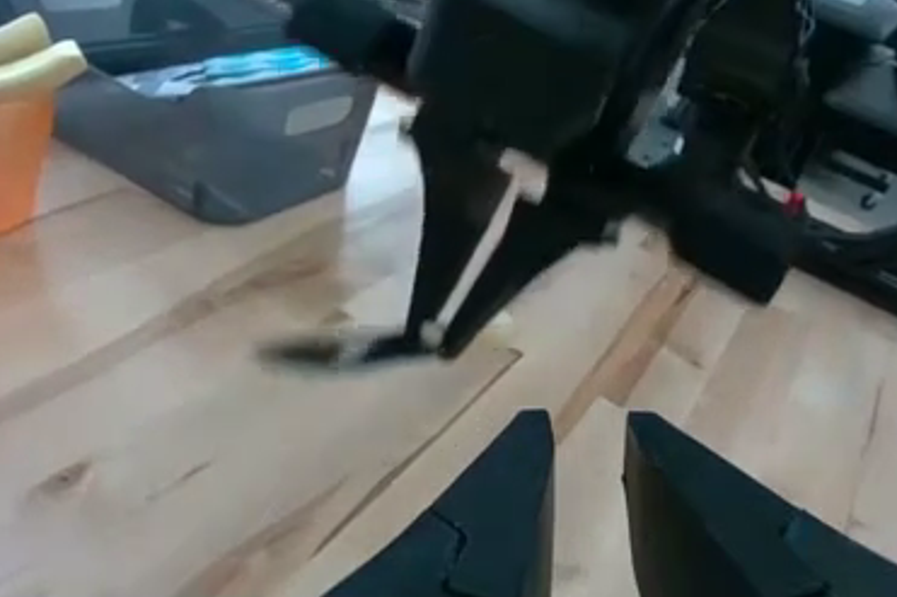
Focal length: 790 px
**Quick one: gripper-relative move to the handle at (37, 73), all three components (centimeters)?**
Left 22.3 centimeters / up 3.6 centimeters / forward 25.8 centimeters.

